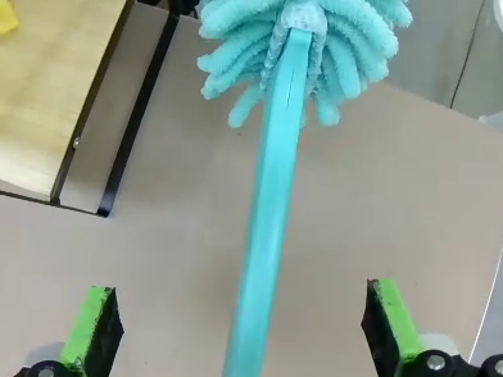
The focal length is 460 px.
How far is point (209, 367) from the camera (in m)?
0.391
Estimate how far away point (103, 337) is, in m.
0.118
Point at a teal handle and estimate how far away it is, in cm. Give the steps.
Pixel: (286, 91)
Opposite edges: (249, 234), (283, 239)
Apparent size = sqrt((283 - 249)^2 + (239 - 234)^2) = 34 px
Actual size ≈ 1.1 cm
Distance = focal length * actual size / apparent size = 460 * 1.1 / 34 = 14.9 cm
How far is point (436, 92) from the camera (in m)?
1.378
